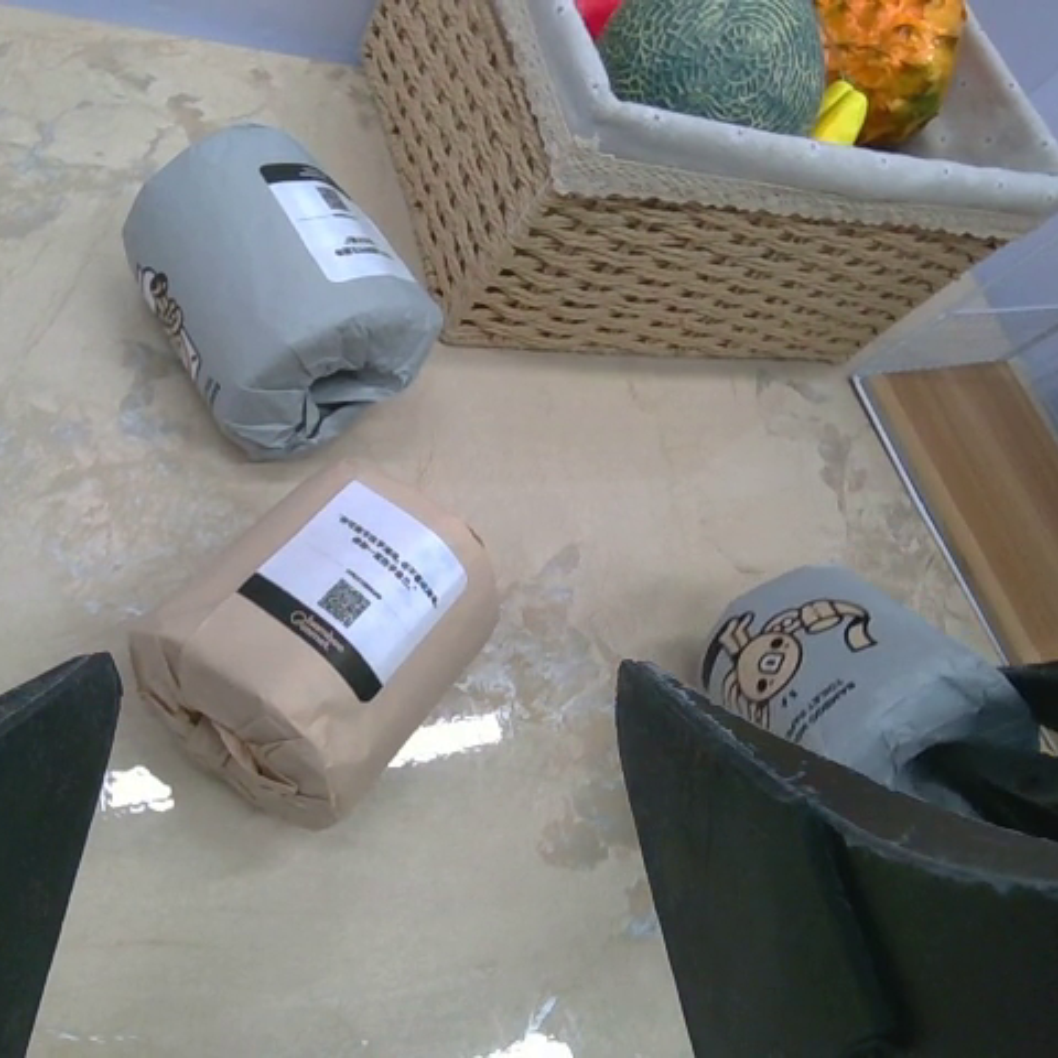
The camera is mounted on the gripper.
### the grey paper towel roll at [296, 318], width
Around 13.7 centimetres

### What is the depth value of the green fruit?
Around 39.7 centimetres

### Depth estimate for the grey paper towel roll at [296, 318], please.
Around 35.9 centimetres

### how far is it the green fruit at [721, 60] to the grey paper towel roll at [296, 318]
Around 23.6 centimetres

